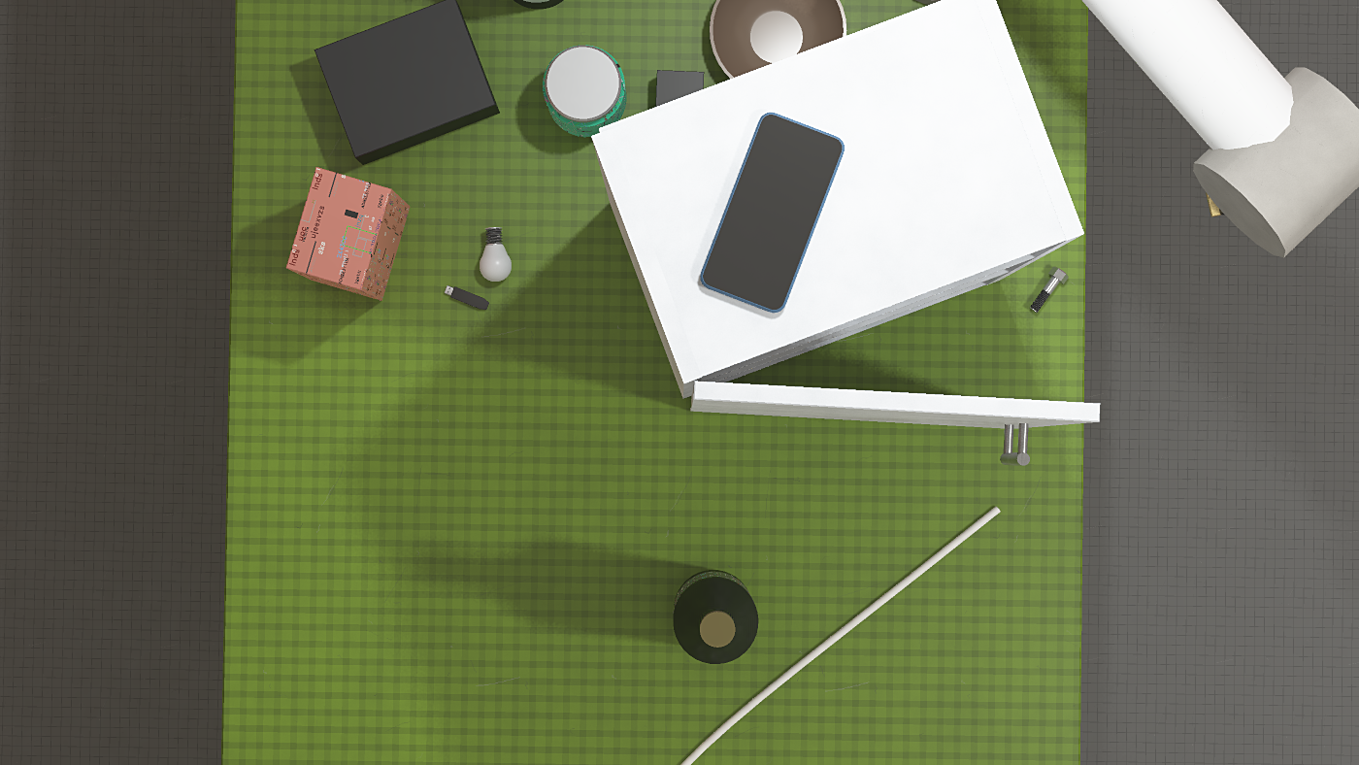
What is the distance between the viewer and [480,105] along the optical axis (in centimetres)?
255.8

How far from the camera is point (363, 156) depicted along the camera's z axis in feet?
8.43

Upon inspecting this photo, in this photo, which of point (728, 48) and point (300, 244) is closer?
point (300, 244)

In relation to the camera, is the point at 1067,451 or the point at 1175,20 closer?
the point at 1175,20

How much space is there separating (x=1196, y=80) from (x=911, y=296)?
0.32m

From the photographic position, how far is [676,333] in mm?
2067

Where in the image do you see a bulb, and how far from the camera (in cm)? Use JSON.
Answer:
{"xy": [495, 256], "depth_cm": 259.0}

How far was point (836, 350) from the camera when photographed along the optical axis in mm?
2616

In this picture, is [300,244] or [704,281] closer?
[704,281]

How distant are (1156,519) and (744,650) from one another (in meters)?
1.03

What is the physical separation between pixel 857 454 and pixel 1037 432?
173 mm

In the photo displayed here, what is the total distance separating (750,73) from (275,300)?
71.8 cm

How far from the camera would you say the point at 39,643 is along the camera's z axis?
3297 millimetres

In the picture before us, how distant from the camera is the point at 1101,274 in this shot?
10.856ft

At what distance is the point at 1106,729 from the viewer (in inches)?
129.70

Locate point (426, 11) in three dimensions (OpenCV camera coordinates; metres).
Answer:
(-0.237, -0.348, 2.560)

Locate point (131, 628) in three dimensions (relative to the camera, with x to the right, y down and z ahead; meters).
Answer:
(-0.662, 0.297, 3.298)

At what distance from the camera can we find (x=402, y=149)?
261.2 centimetres
